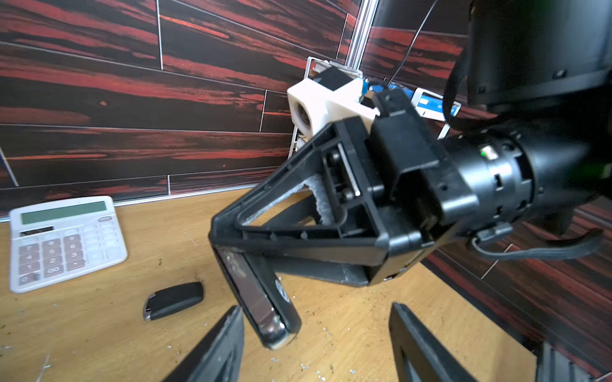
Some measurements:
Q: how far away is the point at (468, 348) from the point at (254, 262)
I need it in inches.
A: 19 in
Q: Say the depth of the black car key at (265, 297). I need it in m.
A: 0.09 m
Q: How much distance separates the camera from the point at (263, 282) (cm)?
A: 10 cm
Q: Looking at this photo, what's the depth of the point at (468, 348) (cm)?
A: 39 cm
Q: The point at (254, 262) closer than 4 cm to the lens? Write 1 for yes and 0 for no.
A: 0
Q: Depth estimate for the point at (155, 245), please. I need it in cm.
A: 40 cm
